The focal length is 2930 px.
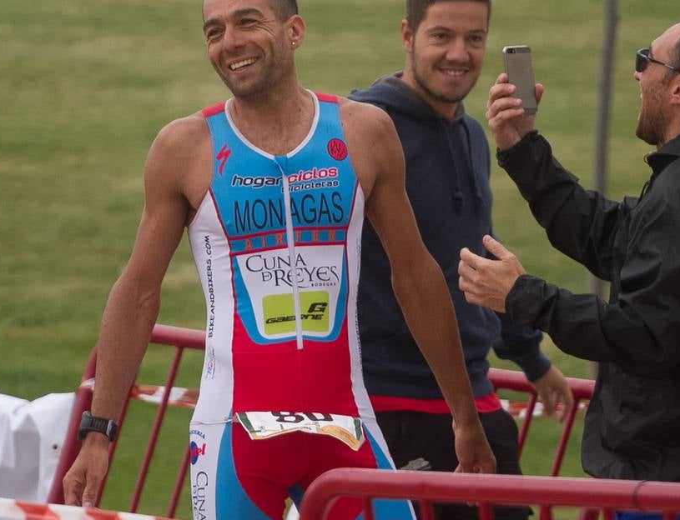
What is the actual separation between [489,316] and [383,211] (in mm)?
1731

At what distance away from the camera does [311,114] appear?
28.1 feet

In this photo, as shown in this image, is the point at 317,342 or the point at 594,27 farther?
the point at 594,27

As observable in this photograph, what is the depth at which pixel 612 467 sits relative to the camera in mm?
7808

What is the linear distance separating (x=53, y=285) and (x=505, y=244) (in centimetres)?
425

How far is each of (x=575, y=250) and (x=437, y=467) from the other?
150 centimetres

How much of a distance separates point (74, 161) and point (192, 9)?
1322 centimetres

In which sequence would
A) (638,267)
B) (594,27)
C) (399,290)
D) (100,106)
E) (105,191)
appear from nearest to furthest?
(638,267), (399,290), (105,191), (100,106), (594,27)

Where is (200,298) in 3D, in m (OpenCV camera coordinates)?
(-1.21, 0.34, 25.53)

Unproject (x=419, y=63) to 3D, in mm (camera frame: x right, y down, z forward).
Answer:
(273, -678, 10113)

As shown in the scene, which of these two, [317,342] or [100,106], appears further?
[100,106]

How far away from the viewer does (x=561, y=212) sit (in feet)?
28.1

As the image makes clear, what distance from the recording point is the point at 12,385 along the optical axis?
1980 centimetres

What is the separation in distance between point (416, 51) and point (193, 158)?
2.02 meters

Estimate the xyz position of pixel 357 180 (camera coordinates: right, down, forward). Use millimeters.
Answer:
(51, -230, 8461)

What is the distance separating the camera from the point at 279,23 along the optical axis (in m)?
8.54

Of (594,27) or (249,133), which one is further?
(594,27)

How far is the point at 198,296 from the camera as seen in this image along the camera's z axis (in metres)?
25.9

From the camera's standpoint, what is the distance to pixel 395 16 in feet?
150

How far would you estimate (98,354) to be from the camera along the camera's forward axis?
8532 millimetres

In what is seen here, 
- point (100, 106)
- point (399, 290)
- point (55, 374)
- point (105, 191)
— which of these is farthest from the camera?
point (100, 106)

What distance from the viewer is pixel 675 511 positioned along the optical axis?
20.6ft

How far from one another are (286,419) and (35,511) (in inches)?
30.0
